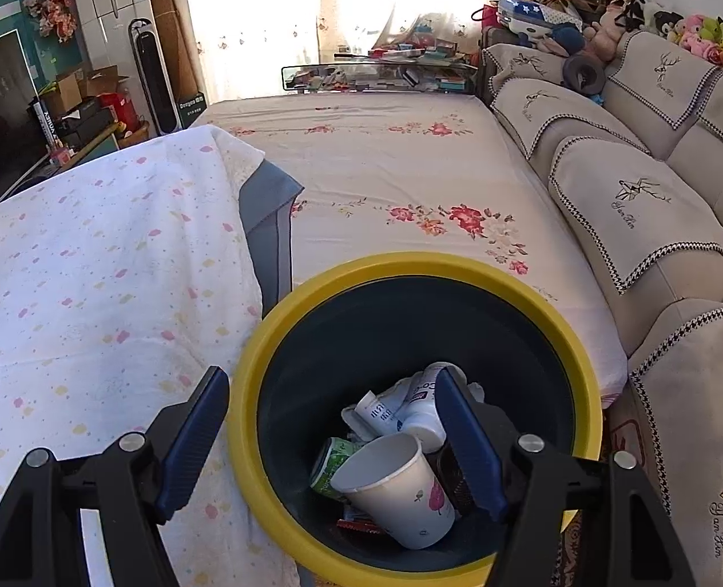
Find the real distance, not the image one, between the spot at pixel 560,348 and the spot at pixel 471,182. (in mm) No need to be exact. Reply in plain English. The spot at pixel 560,348 and the spot at pixel 471,182 sit about 1122 mm from each other.
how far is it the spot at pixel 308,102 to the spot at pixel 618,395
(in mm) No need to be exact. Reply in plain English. From the spot at pixel 308,102 to the spot at pixel 618,395 it is 2039 mm.
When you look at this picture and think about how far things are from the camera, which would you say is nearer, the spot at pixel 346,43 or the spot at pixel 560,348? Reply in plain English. In the depth comparison of the spot at pixel 346,43 and the spot at pixel 560,348, the closer one is the spot at pixel 560,348.
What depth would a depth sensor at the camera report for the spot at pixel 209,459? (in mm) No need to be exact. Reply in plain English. The spot at pixel 209,459 has a depth from the camera of 156 mm.
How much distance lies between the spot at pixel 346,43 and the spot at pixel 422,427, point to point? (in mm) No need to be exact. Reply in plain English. The spot at pixel 346,43 and the spot at pixel 422,427 are 2616 mm apart.
